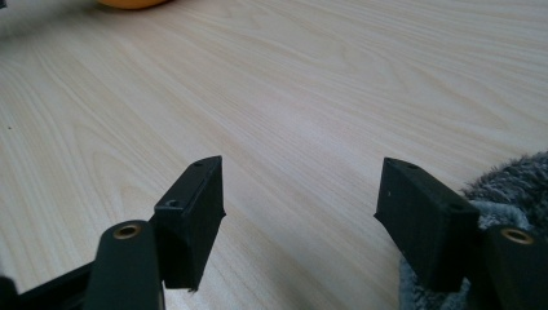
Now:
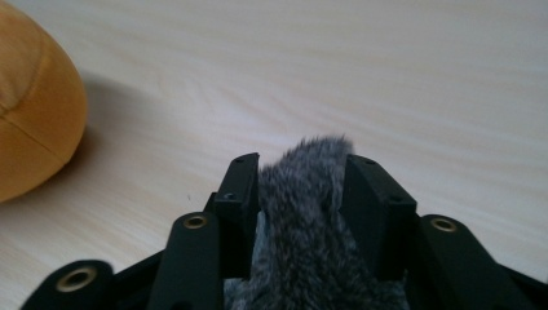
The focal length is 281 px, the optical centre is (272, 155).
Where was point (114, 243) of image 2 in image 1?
[301, 207]
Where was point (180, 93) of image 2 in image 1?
[368, 75]
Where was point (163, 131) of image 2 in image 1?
[351, 108]
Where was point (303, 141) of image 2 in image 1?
[532, 151]
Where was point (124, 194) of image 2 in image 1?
[311, 161]
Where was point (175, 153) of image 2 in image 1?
[366, 132]
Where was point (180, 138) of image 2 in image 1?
[371, 119]
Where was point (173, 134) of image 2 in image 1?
[363, 114]
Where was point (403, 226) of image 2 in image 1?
on the gripper
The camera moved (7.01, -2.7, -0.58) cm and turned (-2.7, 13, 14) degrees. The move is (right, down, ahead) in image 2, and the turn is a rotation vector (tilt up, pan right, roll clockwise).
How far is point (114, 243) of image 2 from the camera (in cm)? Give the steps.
Match in image 1: (301, 207)
Lens distortion: small
With the camera's turn undone = (301, 207) rotated by (2.7, -13, -14) degrees = (248, 193)
Shift in x = 248 - 114 = 134 px
Pixels from centre = 248 - 272 = -24 px
Depth = (focal length · move right - pixels from centre · move ahead) / shift = (281 · 7.01 - (-24) · (-0.58)) / 134 = (1969.81 - 13.92) / 134 = 1955.89 / 134 = 14.6 cm
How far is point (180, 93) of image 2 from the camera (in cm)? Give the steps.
Match in image 1: (368, 75)
Lens distortion: small
With the camera's turn undone = (368, 75) rotated by (2.7, -13, -14) degrees = (280, 51)
Shift in x = 280 - 180 = 100 px
Pixels from centre = 280 - 272 = 8 px
Depth = (focal length · move right - pixels from centre · move ahead) / shift = (281 · 7.01 - 8 · (-0.58)) / 100 = (1969.81 - (-4.64)) / 100 = 1974.45 / 100 = 19.7 cm
